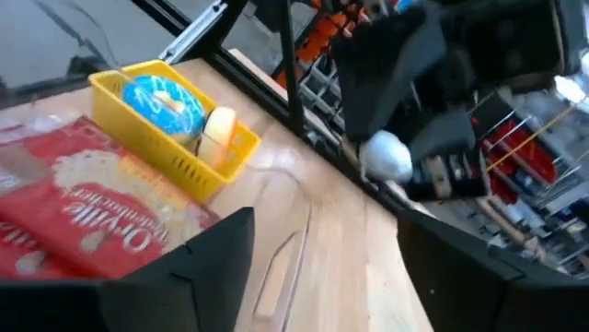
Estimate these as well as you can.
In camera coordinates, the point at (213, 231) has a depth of 8.3 centimetres.
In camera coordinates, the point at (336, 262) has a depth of 39.5 centimetres.
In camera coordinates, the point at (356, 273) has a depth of 40.8 centimetres.
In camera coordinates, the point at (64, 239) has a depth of 16.5 centimetres.
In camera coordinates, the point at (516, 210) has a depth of 248.0 centimetres.
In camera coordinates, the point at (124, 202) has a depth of 20.4 centimetres.
